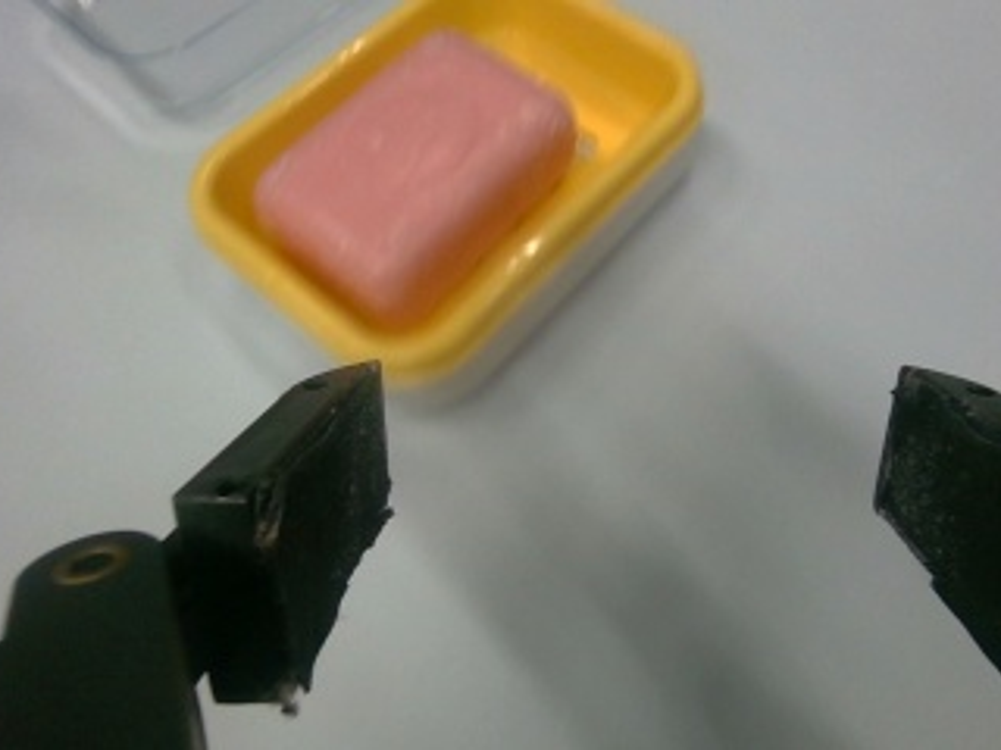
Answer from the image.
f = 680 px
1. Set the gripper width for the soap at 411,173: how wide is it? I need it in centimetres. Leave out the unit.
7.7
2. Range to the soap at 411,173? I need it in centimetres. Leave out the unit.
17.0
